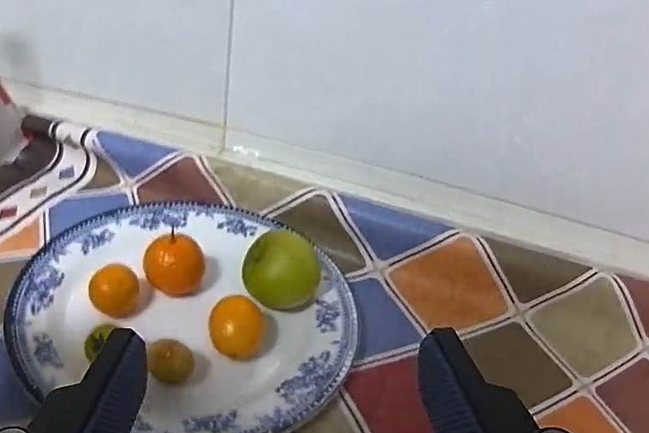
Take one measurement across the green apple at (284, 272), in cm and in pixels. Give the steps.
Actual size ≈ 5.0 cm
Endpoints: (246, 253), (319, 289)
Size in pixels = √((319 - 246)² + (289 - 253)²) = 81 px
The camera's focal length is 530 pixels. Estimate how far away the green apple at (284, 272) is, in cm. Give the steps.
Depth = focal length × actual size / size in pixels = 530 × 5.0 / 81 = 32.7 cm
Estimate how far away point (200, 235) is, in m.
0.388
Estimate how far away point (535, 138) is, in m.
0.338
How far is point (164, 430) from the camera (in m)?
0.241
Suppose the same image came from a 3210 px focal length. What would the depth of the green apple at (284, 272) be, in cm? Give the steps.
Depth = focal length × actual size / size in pixels = 3210 × 5.0 / 81 = 198.1 cm
